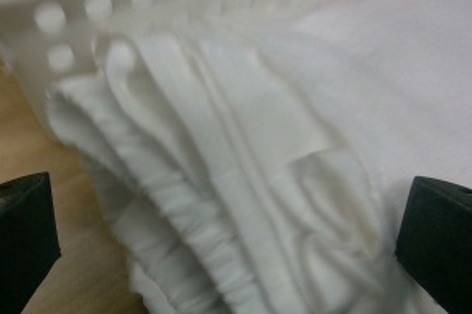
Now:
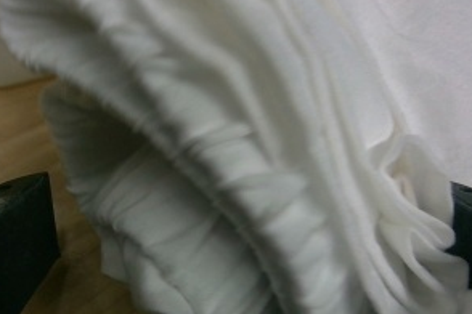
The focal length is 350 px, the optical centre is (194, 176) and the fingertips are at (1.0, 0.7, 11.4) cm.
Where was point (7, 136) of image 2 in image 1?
[65, 179]
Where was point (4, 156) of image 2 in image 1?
[62, 194]
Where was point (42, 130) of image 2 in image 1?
[85, 176]
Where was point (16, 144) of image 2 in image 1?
[71, 185]
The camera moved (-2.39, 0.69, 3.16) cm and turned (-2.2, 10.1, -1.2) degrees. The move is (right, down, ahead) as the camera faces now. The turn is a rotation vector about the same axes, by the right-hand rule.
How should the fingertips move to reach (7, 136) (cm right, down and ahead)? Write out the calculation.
In image 1: (65, 179)
Lens distortion: small
Without the rotation = (65, 179) rotated by (2.2, -10.1, 1.2) degrees = (-11, 162)
Disparity in y = 162 - 136 = 26 px
Pixels from centre = 162 - 176 = -14 px
Depth = (focal length * move down - pixels from centre * move ahead) / disparity = (350 * 0.69 - (-14) * 3.16) / 26 = (241.5 - (-44.24)) / 26 = 285.74 / 26 = 11.0 cm
Right of the camera = (x - centre x) * depth / focal length = (7 - 194) * 11.0 / 350 = -5.9 cm
Down from the camera = (y - centre y) * depth / focal length = (136 - 176) * 11.0 / 350 = -1.3 cm
Offset = (right, down, depth) - fingertips = (-5.9, -1.3, 11.0) - (1.0, 0.7, 11.4) = (-6.9, -2.0, -0.4) cm
Would closing now pinch that exact spot? no
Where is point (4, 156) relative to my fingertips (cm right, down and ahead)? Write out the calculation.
In image 1: (62, 194)
Lens distortion: small
Without the rotation = (62, 194) rotated by (2.2, -10.1, 1.2) degrees = (-14, 178)
Disparity in y = 178 - 156 = 22 px
Pixels from centre = 178 - 176 = 2 px
Depth = (focal length * move down - pixels from centre * move ahead) / disparity = (350 * 0.69 - 2 * 3.16) / 22 = (241.5 - 6.32) / 22 = 235.18 / 22 = 10.7 cm
Right of the camera = (x - centre x) * depth / focal length = (4 - 194) * 10.7 / 350 = -5.8 cm
Down from the camera = (y - centre y) * depth / focal length = (156 - 176) * 10.7 / 350 = -0.6 cm
Offset = (right, down, depth) - fingertips = (-5.8, -0.6, 10.7) - (1.0, 0.7, 11.4) = (-6.8, -1.3, -0.7) cm
Would closing now pinch that exact spot? no
